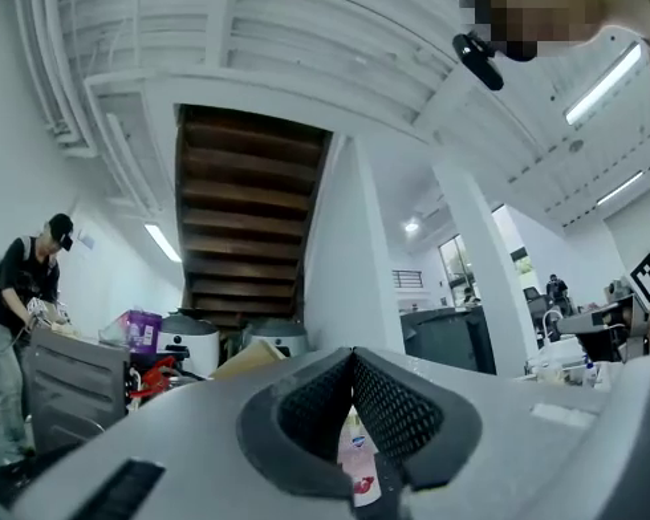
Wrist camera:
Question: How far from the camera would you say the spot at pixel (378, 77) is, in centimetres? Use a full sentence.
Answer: The z-distance from the camera to the spot at pixel (378, 77) is 120 centimetres.

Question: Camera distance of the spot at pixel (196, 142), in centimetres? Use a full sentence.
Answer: From where the picture was taken, the spot at pixel (196, 142) is about 147 centimetres away.

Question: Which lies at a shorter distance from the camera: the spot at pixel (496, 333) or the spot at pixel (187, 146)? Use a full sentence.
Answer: Out of the spot at pixel (496, 333) and the spot at pixel (187, 146), closest to the camera is the spot at pixel (496, 333).

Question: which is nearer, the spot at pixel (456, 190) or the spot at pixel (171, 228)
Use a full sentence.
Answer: In the comparison between the spot at pixel (456, 190) and the spot at pixel (171, 228), the closer to the camera is the spot at pixel (456, 190).

